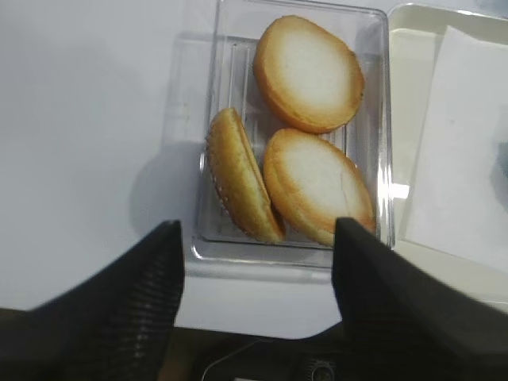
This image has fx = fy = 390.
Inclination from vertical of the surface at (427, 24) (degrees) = 23
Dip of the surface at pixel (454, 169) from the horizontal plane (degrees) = 0
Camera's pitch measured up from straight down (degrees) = 13
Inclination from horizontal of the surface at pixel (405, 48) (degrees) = 0
